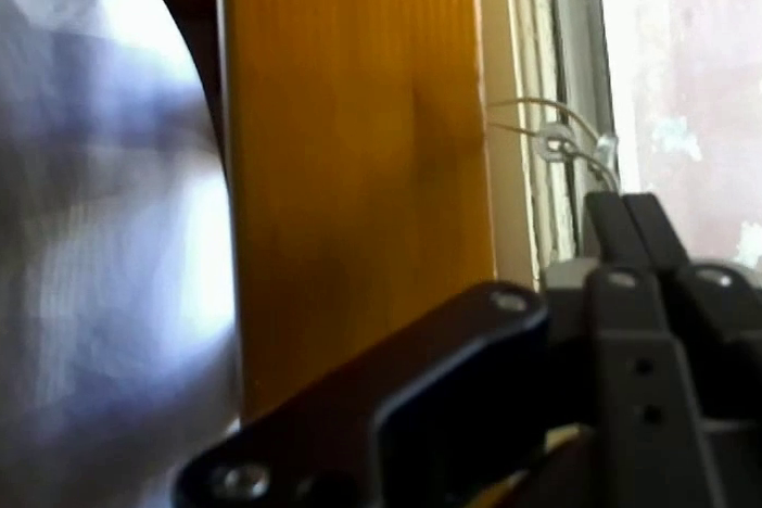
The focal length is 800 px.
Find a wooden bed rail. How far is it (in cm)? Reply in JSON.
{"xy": [359, 80], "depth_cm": 19.0}
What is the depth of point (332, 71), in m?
0.187
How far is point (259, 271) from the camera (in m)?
0.178
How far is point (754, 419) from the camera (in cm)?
10.0
